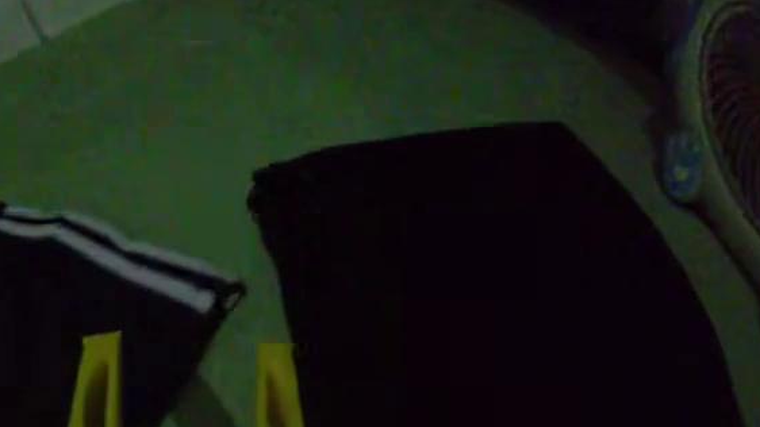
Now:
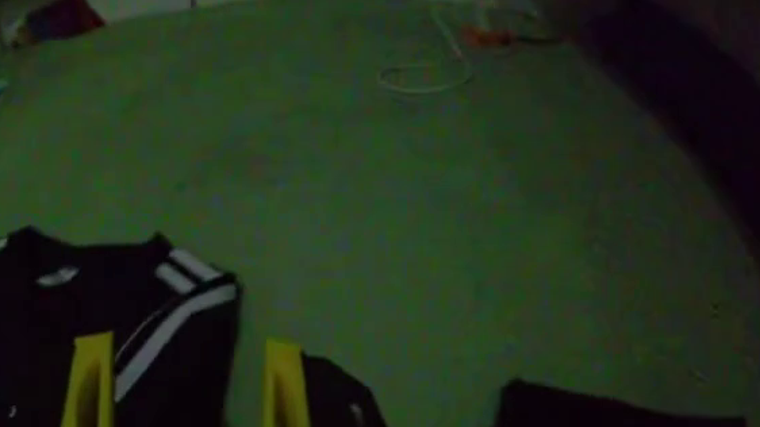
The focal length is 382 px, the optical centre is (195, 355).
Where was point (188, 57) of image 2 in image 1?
[36, 85]
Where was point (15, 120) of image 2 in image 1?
out of view
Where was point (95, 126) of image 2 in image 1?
out of view
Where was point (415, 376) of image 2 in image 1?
[188, 217]
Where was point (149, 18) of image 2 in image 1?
[7, 63]
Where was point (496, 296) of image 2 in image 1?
[251, 147]
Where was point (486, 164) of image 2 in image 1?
[251, 70]
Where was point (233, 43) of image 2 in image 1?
[69, 62]
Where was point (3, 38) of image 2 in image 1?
out of view
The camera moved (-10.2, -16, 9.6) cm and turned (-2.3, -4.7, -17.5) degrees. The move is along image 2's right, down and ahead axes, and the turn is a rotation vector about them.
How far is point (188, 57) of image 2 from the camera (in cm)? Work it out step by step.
Same point in image 1: (36, 85)
Lens distortion: too large to triangulate
Depth ≈ 71.5 cm
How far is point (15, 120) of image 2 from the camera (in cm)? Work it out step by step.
Same point in image 1: out of view, so can't triangulate
Depth ≈ 81.1 cm
